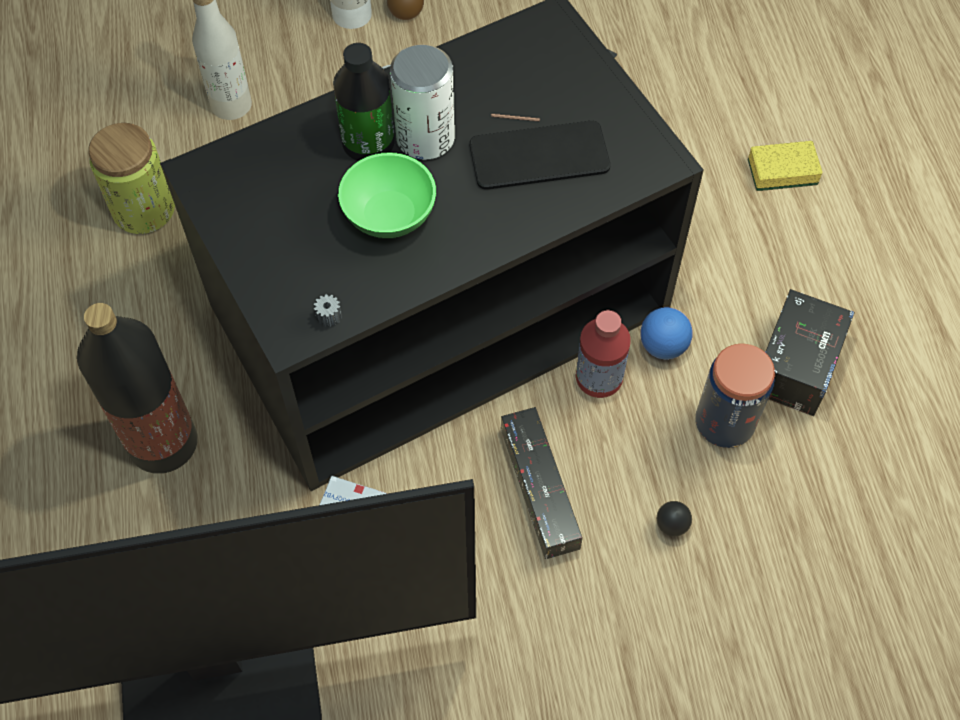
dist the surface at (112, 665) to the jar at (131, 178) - 65 centimeters.
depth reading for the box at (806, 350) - 162 centimeters.
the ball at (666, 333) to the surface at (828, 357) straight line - 20 centimeters.
